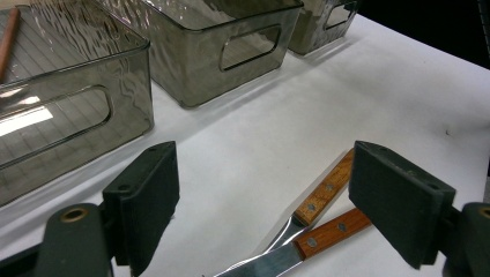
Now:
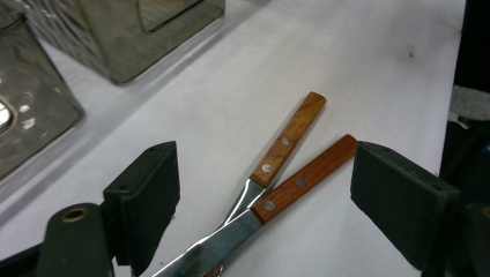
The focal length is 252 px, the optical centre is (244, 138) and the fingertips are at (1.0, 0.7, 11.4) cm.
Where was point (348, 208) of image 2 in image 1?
[382, 263]
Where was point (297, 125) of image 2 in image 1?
[340, 174]
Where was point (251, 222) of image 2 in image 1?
[292, 254]
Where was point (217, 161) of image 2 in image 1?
[264, 192]
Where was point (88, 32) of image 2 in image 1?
[177, 63]
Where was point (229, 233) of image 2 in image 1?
[271, 261]
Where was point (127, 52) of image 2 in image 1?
[201, 82]
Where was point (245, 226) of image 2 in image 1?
[286, 257]
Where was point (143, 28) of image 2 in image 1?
[220, 66]
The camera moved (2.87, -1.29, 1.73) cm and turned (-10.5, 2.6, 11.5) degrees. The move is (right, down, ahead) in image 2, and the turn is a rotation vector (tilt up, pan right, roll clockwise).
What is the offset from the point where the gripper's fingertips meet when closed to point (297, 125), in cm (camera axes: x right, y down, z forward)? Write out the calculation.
In image 1: (340, 174)
Lens distortion: small
Without the rotation = (340, 174) rotated by (10.5, -2.6, -11.5) degrees = (327, 109)
Shift in x = 327 − 297 = 30 px
Pixels from centre = 327 − 244 = 83 px
Depth = (focal length × move right − pixels from centre × move ahead) / shift = (252 × 2.87 − 83 × 1.73) / 30 = (723.24 − 143.59) / 30 = 579.65 / 30 = 19.3 cm
Right of the camera = (x − centre x) × depth / focal length = (297 − 244) × 19.3 / 252 = 4.1 cm
Down from the camera = (y − centre y) × depth / focal length = (125 − 138) × 19.3 / 252 = -1.0 cm
From the fingertips = (right, down, depth) − fingertips = (4.1, -1.0, 19.3) − (1.0, 0.7, 11.4) = (3.1, -1.7, 7.9) cm
Between the fingers? no
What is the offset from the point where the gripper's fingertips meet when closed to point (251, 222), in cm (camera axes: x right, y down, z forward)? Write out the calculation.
In image 1: (292, 254)
Lens distortion: small
Without the rotation = (292, 254) rotated by (10.5, -2.6, -11.5) degrees = (294, 192)
Shift in x = 294 − 251 = 43 px
Pixels from centre = 294 − 244 = 50 px
Depth = (focal length × move right − pixels from centre × move ahead) / shift = (252 × 2.87 − 50 × 1.73) / 43 = (723.24 − 86.5) / 43 = 636.74 / 43 = 14.8 cm
Right of the camera = (x − centre x) × depth / focal length = (251 − 244) × 14.8 / 252 = 0.4 cm
Down from the camera = (y − centre y) × depth / focal length = (222 − 138) × 14.8 / 252 = 4.9 cm
From the fingertips = (right, down, depth) − fingertips = (0.4, 4.9, 14.8) − (1.0, 0.7, 11.4) = (-0.6, 4.2, 3.4) cm
Between the fingers? no
